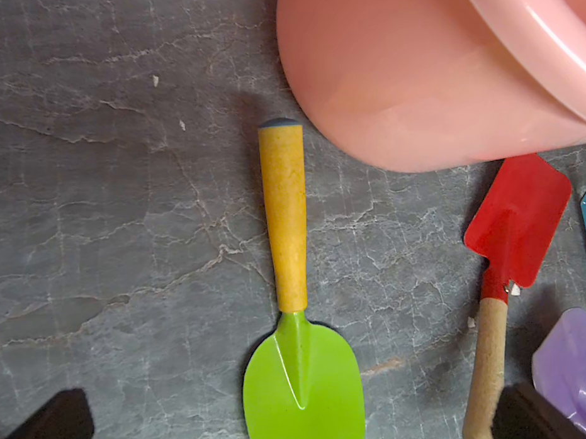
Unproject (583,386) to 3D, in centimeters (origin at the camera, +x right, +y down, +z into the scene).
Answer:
(21.8, 11.5, 33.5)

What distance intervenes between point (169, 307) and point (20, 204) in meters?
0.09

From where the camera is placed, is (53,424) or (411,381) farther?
(411,381)

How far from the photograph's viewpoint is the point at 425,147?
21.1 centimetres

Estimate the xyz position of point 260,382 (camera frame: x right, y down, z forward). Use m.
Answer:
(-0.018, 0.084, 0.250)

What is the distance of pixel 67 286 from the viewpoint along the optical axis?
0.22 m

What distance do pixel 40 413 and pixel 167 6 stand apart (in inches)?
8.92

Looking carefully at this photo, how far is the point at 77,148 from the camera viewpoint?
0.742 feet

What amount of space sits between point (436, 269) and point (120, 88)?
0.766ft

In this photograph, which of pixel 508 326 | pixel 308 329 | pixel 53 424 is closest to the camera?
pixel 53 424

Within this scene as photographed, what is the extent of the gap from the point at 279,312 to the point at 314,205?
6.5 cm

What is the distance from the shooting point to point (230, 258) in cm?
25.2

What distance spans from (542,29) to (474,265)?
0.24m

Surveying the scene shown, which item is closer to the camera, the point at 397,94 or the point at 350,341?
the point at 397,94

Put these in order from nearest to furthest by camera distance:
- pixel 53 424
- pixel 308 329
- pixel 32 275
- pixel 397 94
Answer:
1. pixel 53 424
2. pixel 397 94
3. pixel 32 275
4. pixel 308 329

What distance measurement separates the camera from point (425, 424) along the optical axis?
0.29 meters

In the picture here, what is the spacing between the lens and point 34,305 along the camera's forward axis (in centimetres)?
21.6

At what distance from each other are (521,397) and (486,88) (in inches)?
3.77

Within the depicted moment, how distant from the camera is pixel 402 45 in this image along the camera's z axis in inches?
6.10

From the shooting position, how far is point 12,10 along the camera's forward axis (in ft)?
0.72

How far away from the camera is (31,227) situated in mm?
217

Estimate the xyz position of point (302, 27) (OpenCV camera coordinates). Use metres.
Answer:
(0.005, -0.094, 0.213)

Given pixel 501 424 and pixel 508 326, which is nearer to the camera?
pixel 501 424
